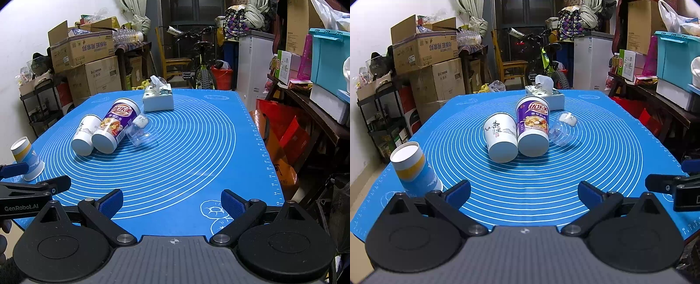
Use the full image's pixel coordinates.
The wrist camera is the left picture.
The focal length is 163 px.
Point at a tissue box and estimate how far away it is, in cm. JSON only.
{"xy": [158, 98], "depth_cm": 44.2}
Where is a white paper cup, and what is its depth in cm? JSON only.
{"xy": [84, 136], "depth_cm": 29.0}
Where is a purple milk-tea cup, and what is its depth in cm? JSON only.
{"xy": [116, 129], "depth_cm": 30.2}
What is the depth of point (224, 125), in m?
0.38
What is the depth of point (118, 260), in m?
0.04
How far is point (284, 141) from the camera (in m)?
0.70
